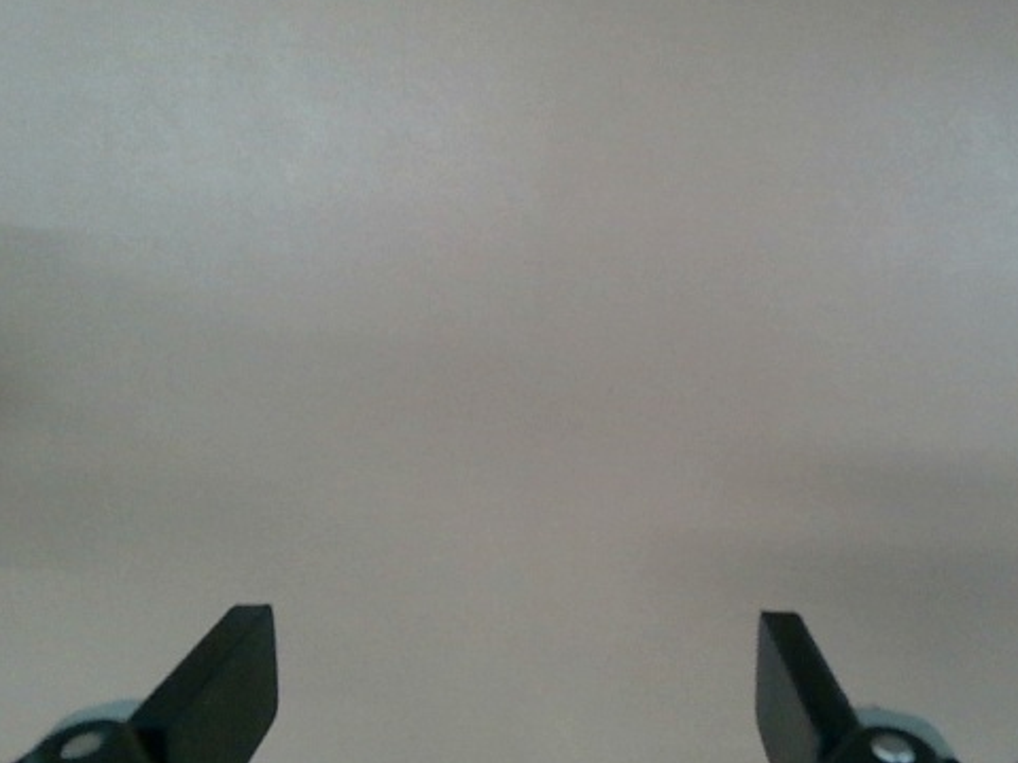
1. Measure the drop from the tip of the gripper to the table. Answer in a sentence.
The tips are 0.422 metres up.
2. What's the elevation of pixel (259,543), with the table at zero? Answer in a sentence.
It's 0.000 metres up.
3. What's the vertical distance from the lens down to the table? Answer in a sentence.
It's 0.580 metres up.
